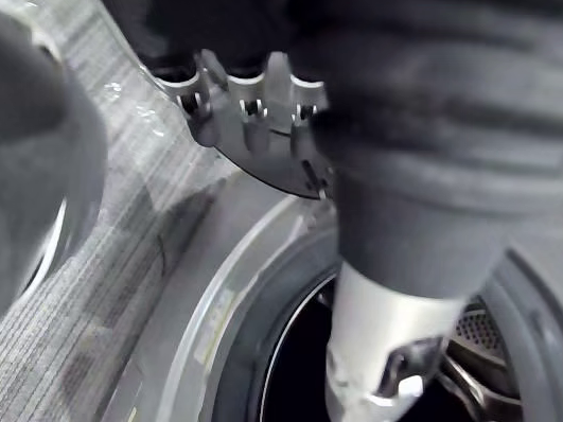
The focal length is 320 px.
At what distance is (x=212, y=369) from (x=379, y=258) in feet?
1.17

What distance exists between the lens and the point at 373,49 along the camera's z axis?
0.05 meters

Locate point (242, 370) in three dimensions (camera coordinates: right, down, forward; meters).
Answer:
(-0.045, 0.184, 0.373)

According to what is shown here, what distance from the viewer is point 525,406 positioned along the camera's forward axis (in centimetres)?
18.6

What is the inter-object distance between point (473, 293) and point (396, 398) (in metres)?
0.05

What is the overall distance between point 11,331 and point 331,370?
1.823 ft

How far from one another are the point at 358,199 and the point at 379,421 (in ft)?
0.33

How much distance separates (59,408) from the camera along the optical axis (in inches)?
19.70

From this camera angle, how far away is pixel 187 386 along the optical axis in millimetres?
377

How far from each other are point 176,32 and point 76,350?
0.59 meters

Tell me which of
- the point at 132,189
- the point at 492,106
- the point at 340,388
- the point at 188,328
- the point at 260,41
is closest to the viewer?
the point at 492,106

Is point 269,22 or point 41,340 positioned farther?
point 41,340

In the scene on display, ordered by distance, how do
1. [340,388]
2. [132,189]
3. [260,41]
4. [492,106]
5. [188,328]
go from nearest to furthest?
[492,106], [260,41], [340,388], [188,328], [132,189]

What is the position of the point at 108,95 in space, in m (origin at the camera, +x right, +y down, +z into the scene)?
(-0.301, -0.200, 0.569)

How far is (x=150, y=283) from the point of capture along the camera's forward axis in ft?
1.94

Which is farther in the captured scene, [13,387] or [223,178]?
[223,178]

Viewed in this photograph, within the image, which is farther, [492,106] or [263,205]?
[263,205]

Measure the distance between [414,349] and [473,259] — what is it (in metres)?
0.04

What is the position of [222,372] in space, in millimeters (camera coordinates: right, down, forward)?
(-66, 180, 360)

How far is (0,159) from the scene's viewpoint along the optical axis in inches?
6.34

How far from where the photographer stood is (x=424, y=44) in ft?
0.15

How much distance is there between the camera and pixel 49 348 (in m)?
0.49

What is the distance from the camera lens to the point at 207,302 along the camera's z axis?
42.6 centimetres
